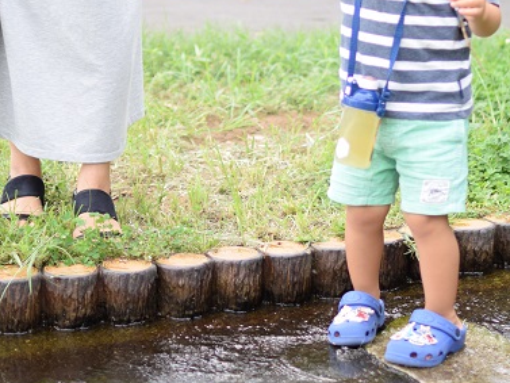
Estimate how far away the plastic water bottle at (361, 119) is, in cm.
275.2
